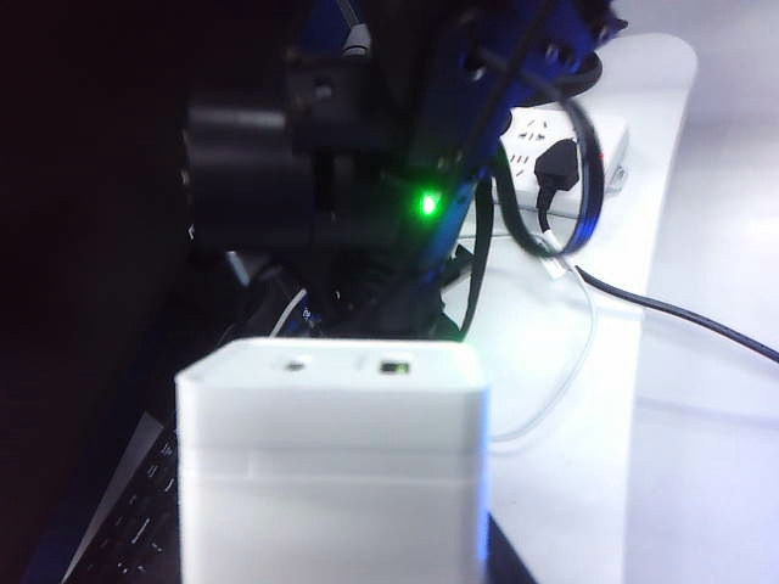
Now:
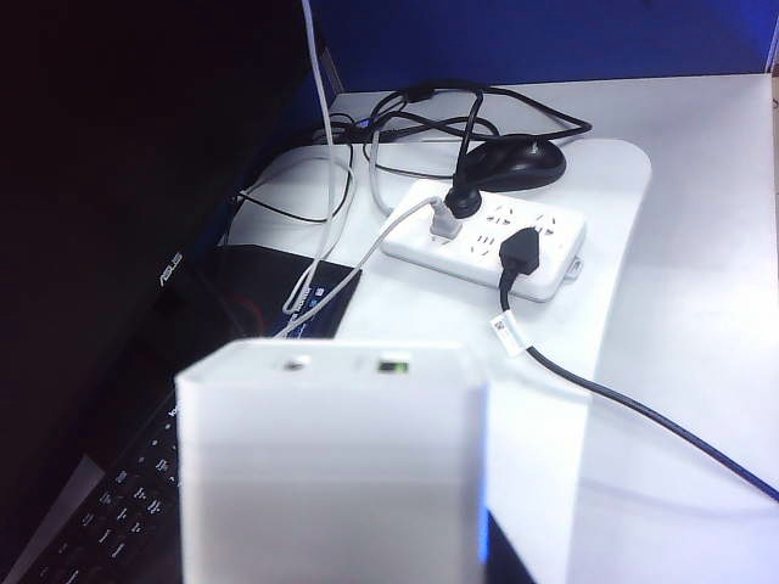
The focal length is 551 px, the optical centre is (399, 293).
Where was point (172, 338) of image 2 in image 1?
[210, 292]
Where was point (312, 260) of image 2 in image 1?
hidden
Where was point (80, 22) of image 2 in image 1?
out of view
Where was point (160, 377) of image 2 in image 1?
[205, 329]
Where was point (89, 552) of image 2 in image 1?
[156, 502]
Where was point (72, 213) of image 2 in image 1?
[89, 170]
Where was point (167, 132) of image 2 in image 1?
[174, 76]
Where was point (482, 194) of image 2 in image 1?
[513, 111]
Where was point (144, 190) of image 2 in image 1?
[158, 140]
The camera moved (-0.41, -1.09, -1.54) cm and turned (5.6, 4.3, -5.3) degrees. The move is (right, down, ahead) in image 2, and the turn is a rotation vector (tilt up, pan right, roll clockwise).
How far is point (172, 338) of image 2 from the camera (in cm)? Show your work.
In image 1: (210, 292)
Lens distortion: small
With the camera's turn undone = (210, 292) rotated by (-5.6, -4.3, 5.3) degrees = (160, 327)
Parallax in x = 160 - 172 = -12 px
Pixels from centre = 160 - 399 = -239 px
Depth = (focal length * move right - pixels from centre * move ahead) / parallax = (551 * (-0.41) - (-239) * (-1.54)) / (-12) = (-225.91 - 368.06) / (-12) = -593.97 / (-12) = 49.5 cm
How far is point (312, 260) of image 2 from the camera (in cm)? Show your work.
In image 1: hidden, so can't triangulate
Estimated depth: about 58.8 cm
